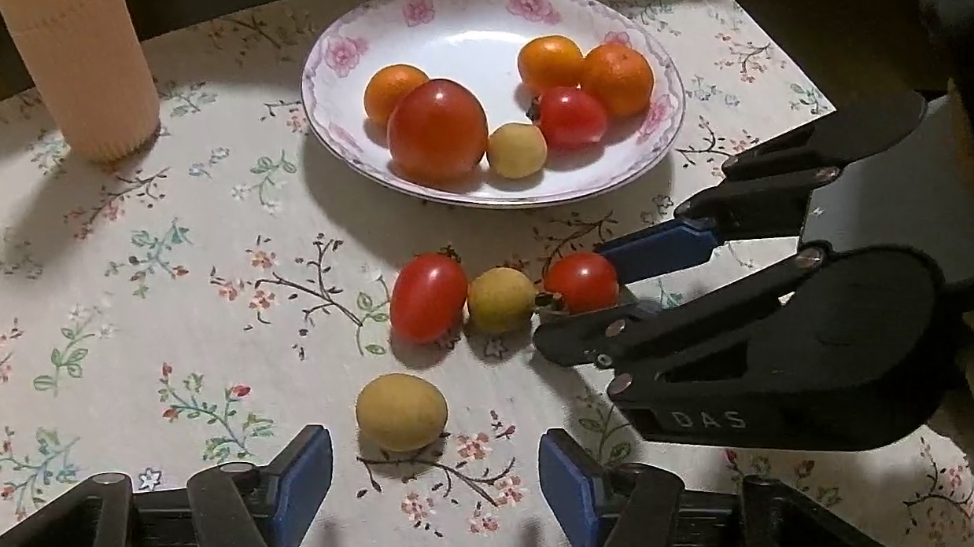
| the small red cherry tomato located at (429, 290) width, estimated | 0.026m |
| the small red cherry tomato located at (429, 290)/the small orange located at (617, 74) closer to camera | the small red cherry tomato |
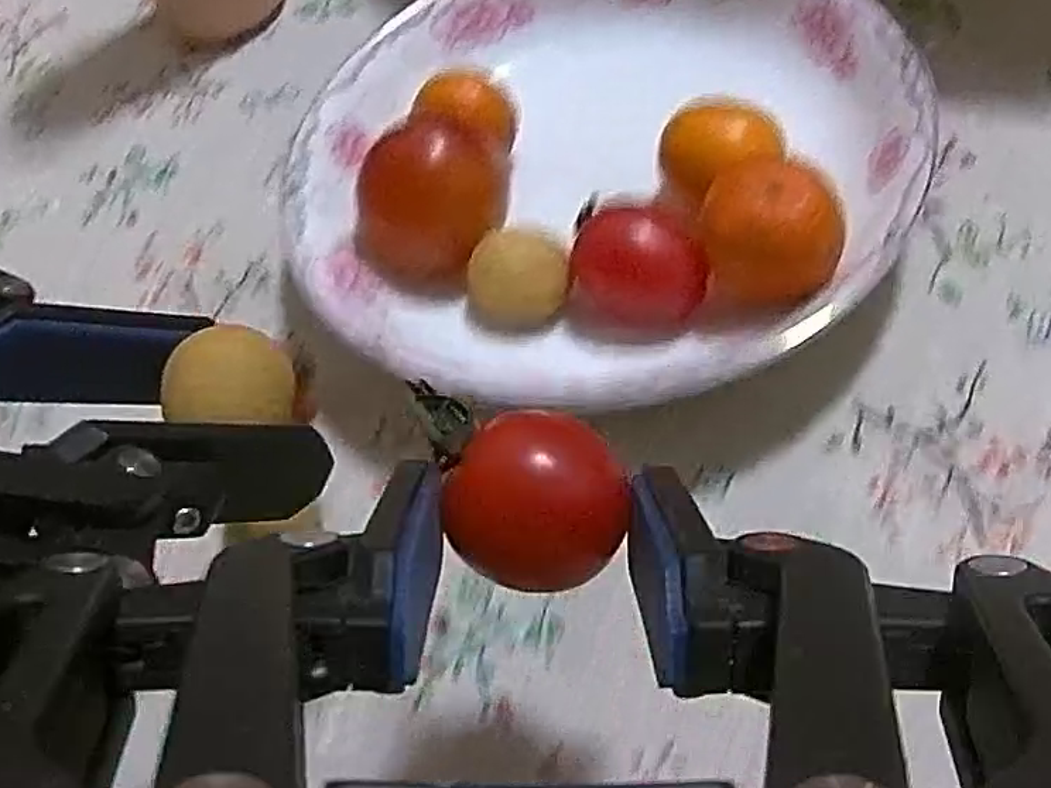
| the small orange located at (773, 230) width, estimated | 0.035m |
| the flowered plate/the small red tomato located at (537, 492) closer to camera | the small red tomato |
